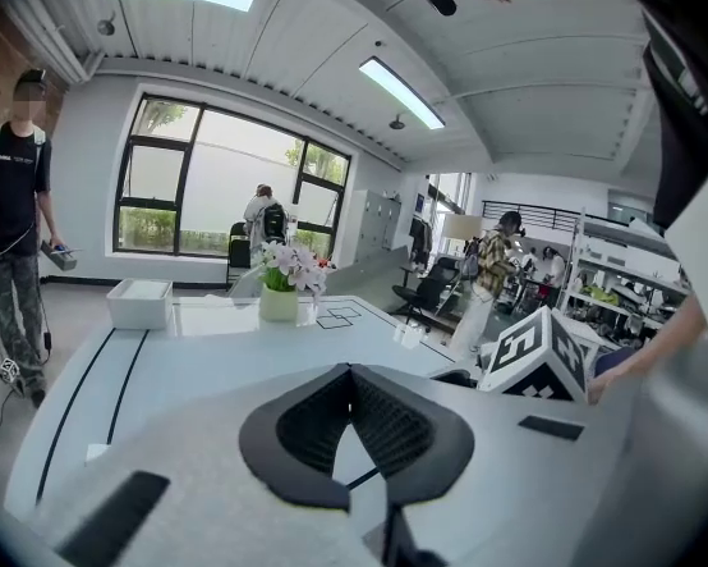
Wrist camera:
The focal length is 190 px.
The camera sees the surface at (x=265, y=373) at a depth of 1.0 ft.
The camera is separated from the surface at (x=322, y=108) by 7.2 ft.
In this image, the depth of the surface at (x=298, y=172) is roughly 9.2 ft.
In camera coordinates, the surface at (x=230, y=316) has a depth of 1.4 ft.
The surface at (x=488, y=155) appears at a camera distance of 7.2 ft.
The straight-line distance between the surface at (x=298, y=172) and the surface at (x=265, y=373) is 10.8 ft.
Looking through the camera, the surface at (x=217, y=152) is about 6.6 ft away.
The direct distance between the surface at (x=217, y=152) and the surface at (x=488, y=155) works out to 13.0 ft.
